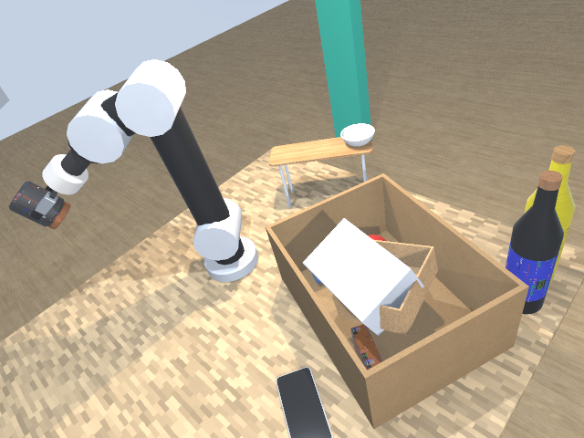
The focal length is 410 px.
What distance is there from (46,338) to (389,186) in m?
0.891

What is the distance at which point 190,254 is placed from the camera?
1133 millimetres

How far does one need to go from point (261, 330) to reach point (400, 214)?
1.319ft

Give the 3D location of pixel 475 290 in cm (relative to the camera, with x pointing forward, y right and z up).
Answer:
(78.0, 34.6, -13.5)

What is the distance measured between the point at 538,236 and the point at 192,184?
0.649 meters

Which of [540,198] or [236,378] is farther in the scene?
[236,378]

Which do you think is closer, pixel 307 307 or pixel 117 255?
pixel 307 307

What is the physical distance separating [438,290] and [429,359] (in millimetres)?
263

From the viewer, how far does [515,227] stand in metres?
0.720

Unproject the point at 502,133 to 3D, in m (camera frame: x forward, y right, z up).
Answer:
(2.483, 1.259, 0.511)

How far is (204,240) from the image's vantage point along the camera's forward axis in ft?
3.102

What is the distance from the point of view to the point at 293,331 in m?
0.878

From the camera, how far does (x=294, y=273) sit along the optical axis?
0.787 metres

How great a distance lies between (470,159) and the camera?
92.84 inches

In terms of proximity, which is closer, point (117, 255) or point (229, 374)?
point (229, 374)

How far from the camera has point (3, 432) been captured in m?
0.834

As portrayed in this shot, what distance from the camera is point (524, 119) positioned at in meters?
2.553
